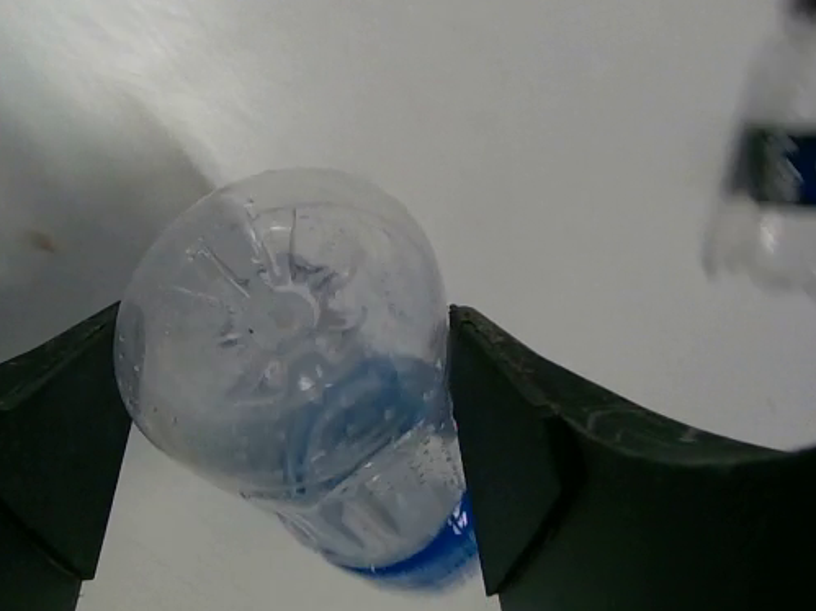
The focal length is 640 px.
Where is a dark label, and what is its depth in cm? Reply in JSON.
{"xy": [784, 167], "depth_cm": 31.9}
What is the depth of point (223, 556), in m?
0.23
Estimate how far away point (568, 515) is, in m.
0.08
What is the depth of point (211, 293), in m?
0.12
